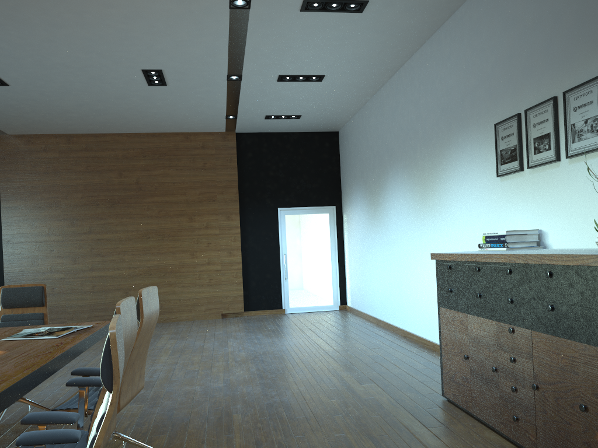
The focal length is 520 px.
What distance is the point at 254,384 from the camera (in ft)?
16.9

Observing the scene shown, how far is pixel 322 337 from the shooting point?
24.9ft

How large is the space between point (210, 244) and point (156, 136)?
7.68 feet

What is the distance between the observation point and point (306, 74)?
711cm

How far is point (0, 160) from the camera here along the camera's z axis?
968 centimetres

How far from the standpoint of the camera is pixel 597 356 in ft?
8.28

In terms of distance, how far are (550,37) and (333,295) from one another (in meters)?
7.37

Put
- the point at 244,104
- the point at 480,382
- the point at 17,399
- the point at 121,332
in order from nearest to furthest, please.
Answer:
the point at 121,332 < the point at 17,399 < the point at 480,382 < the point at 244,104

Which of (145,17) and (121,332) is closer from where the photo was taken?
(121,332)

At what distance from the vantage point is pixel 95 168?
32.6 ft

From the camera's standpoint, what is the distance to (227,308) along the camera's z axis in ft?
33.7

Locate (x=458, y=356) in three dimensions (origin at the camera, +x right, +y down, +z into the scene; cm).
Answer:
(125, 85, 403)

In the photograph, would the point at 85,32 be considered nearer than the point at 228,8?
No

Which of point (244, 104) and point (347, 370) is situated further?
point (244, 104)

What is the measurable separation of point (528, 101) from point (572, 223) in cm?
112

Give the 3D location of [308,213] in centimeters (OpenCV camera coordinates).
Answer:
(19, -71, 1064)

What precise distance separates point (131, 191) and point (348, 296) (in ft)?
15.7

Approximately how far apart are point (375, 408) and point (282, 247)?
655 cm

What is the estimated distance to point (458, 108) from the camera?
17.8ft

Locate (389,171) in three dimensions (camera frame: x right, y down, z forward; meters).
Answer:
(1.35, -1.14, 7.68)

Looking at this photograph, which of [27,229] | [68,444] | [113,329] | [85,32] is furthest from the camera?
[27,229]

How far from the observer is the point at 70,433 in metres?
1.96

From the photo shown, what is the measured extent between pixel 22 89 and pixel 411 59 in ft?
17.5
